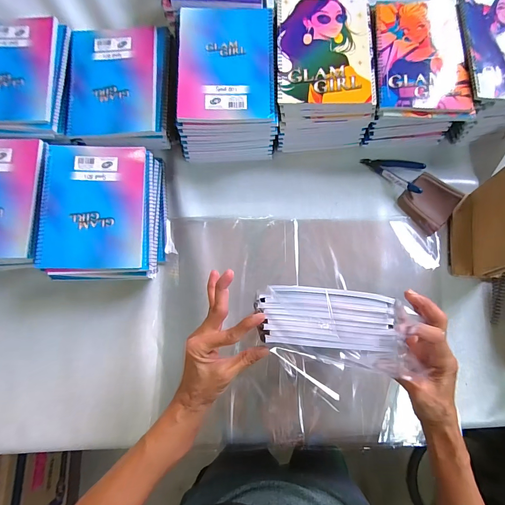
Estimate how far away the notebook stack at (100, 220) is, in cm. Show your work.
Edges: (38, 216), (167, 216)
Actual size across the view ≈ 21.0 cm
Size in the image = 167 - 38 = 129 px
Focal length ≈ 310 px
Depth = focal length × actual size / size in the image = 310 × 21.0 / 129 = 50.5 cm
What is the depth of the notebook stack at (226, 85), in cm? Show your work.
Edges: (226, 8), (226, 162)
Actual size across the view ≈ 26.9 cm
Size in the image = 162 - 8 = 154 px
Depth = focal length × actual size / size in the image = 310 × 26.9 / 154 = 54.1 cm
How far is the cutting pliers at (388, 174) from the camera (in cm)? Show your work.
Edges: (360, 160), (424, 169)
Actual size across the view ≈ 12.1 cm
Size in the image = √((424 - 360)² + (169 - 160)²) = 65 px
Depth = focal length × actual size / size in the image = 310 × 12.1 / 65 = 57.7 cm
